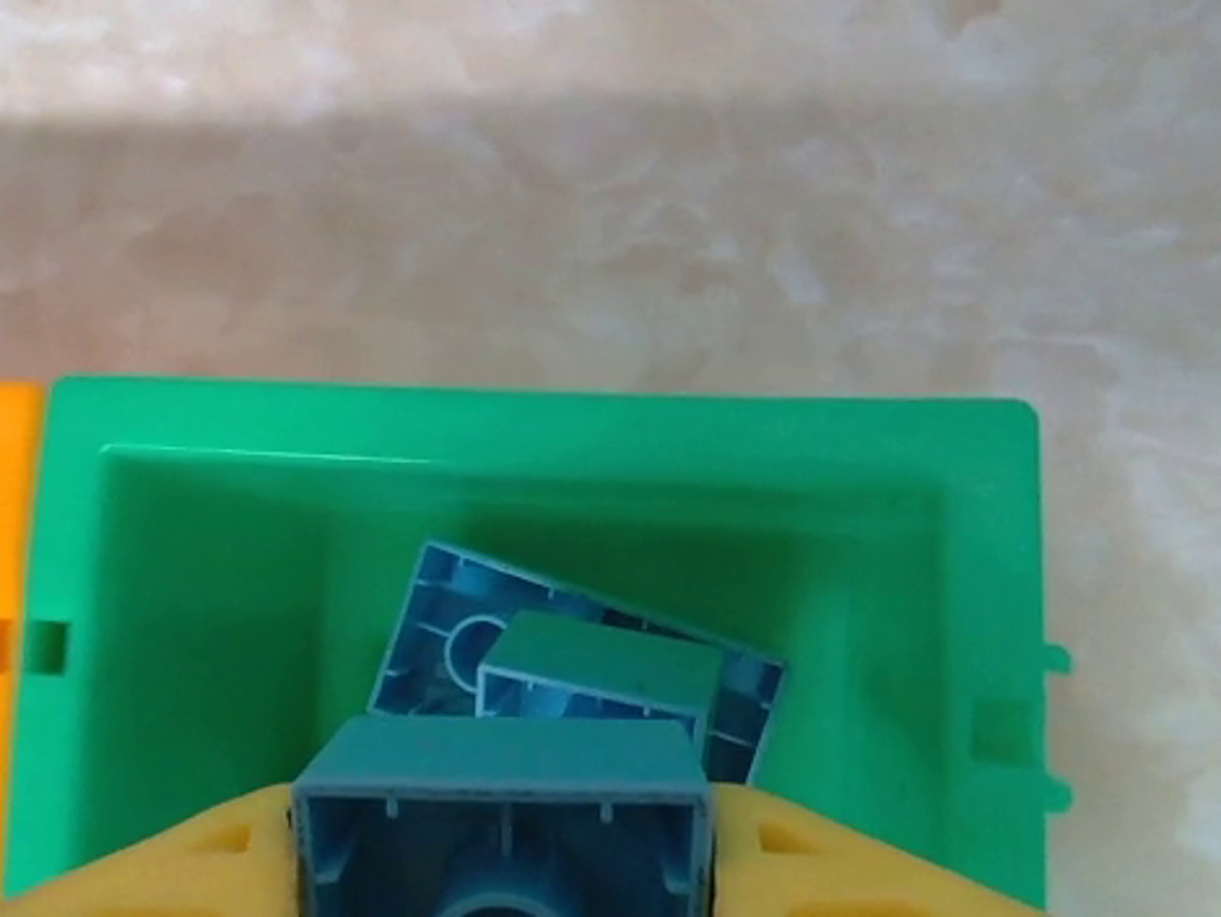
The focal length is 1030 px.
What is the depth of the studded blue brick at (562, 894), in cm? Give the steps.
Actual size ≈ 2.8 cm
Opposite edges: (302, 894), (707, 894)
Size in the image = 707 − 302 = 405 px
Distance = focal length × actual size / size in the image = 1030 × 2.8 / 405 = 7.1 cm
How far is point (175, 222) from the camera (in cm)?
22.1
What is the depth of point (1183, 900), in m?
0.17
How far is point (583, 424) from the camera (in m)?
0.12
